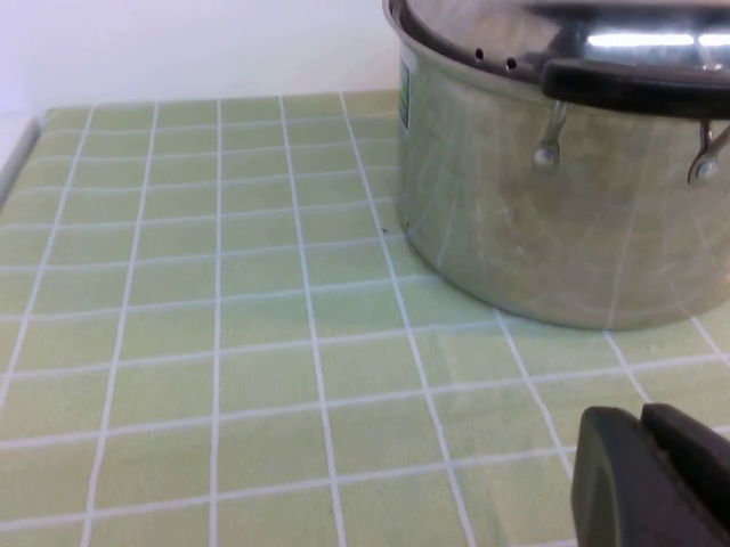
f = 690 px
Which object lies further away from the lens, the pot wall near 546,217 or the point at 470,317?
The point at 470,317
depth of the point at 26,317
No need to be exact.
0.40 metres
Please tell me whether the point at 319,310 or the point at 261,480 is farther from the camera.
The point at 319,310
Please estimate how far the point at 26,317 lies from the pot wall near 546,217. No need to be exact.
0.29 metres
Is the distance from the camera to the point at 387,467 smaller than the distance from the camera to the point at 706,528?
No
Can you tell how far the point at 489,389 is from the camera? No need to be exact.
0.35 metres
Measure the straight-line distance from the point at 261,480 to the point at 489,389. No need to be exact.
0.12 metres
